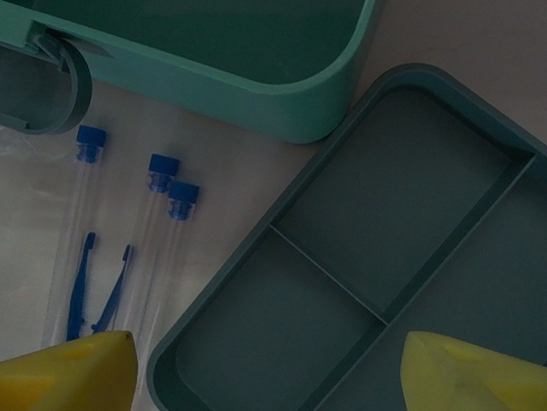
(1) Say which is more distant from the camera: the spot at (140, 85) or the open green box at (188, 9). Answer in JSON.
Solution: {"estimate": "open green box at (188, 9)"}
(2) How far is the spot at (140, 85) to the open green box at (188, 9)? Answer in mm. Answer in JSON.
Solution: {"estimate_mm": 77}
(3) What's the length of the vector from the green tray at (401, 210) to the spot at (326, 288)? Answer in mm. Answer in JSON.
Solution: {"estimate_mm": 56}
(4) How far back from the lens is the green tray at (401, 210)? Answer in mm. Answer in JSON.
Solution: {"estimate_mm": 227}
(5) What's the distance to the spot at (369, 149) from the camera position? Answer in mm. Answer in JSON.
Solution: {"estimate_mm": 230}
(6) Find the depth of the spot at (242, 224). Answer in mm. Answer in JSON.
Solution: {"estimate_mm": 240}
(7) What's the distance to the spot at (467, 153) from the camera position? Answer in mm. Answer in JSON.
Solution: {"estimate_mm": 223}
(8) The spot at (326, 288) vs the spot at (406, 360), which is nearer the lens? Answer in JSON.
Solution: {"estimate": "spot at (406, 360)"}
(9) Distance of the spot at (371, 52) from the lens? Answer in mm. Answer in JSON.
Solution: {"estimate_mm": 233}
